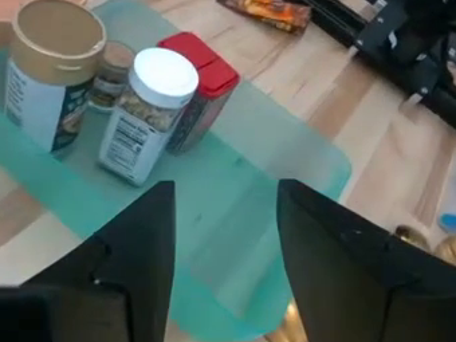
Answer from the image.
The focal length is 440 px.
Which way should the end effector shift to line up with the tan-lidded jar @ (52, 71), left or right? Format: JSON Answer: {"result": "left"}
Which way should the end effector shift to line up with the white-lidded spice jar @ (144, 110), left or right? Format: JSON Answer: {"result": "left"}
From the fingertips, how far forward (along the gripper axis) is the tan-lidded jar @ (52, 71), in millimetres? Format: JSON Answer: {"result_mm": 160}
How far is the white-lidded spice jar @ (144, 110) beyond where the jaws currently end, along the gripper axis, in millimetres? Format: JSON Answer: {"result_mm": 177}
